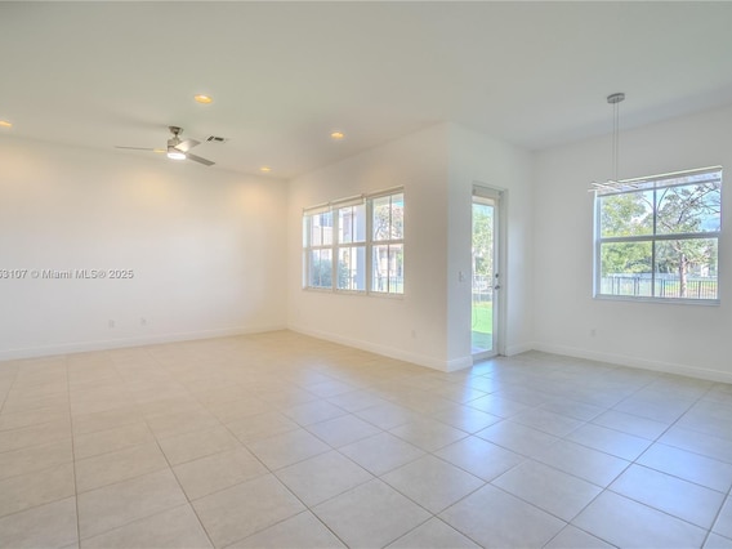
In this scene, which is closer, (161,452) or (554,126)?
(161,452)

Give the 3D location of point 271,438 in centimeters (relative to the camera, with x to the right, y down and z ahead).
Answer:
(-69, 121, 286)

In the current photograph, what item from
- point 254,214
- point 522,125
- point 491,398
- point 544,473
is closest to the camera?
point 544,473

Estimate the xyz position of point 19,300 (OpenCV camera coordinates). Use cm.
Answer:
(-464, 35, 534)

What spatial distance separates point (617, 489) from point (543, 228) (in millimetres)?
4114

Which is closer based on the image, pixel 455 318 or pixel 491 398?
pixel 491 398

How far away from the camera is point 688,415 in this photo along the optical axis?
315cm

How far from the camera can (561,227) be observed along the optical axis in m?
5.37

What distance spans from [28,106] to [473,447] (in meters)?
5.47

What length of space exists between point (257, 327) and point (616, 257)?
19.7 feet

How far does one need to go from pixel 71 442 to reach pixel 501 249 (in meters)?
4.99

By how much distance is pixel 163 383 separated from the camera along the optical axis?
13.9ft

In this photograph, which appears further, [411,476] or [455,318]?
[455,318]

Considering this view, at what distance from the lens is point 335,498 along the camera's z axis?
212 centimetres

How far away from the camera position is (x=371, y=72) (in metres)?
3.34

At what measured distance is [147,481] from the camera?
2.32 m

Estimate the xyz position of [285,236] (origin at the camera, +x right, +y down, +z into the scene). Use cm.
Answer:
(-159, -76, 770)

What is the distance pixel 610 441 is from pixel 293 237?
20.0ft

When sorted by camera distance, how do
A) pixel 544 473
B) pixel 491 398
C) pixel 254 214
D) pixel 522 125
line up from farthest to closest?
pixel 254 214 → pixel 522 125 → pixel 491 398 → pixel 544 473

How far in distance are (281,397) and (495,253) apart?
136 inches

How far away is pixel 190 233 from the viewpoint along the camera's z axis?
661 cm

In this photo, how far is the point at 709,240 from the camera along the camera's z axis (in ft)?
13.5

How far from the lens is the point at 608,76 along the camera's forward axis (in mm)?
3326
